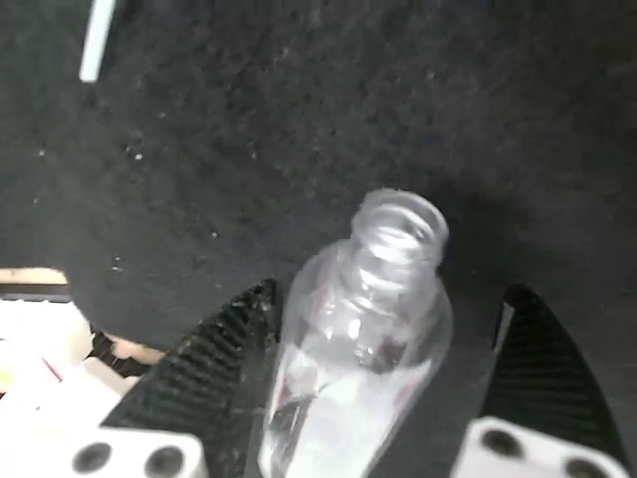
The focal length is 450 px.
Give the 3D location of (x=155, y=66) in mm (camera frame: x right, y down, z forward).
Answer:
(-38, -41, 110)

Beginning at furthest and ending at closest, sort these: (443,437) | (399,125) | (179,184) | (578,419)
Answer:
(443,437), (179,184), (399,125), (578,419)

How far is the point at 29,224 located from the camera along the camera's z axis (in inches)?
6.40

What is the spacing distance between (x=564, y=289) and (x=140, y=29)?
0.410ft

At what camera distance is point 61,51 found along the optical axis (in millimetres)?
114

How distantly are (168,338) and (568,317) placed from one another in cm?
14.4

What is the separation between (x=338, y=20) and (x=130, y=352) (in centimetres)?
16.8

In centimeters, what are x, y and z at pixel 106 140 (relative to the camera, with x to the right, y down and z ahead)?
(-5.9, -2.7, 13.0)

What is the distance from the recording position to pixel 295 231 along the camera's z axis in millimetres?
134

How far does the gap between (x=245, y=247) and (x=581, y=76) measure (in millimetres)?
98

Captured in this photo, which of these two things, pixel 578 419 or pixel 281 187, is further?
pixel 281 187

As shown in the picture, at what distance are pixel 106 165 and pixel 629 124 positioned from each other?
13.4 centimetres

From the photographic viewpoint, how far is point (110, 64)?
11.3cm

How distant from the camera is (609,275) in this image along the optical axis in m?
0.116

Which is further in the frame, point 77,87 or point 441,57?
point 77,87

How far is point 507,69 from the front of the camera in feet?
0.302

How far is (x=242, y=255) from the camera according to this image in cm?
14.6

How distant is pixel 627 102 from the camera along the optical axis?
9.0 cm

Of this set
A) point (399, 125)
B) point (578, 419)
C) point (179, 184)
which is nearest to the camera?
point (578, 419)

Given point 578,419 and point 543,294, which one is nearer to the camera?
point 578,419

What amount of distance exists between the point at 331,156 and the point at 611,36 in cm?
6.2

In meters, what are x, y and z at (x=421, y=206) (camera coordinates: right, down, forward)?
(0.026, -0.007, 0.110)

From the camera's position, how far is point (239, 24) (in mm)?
98
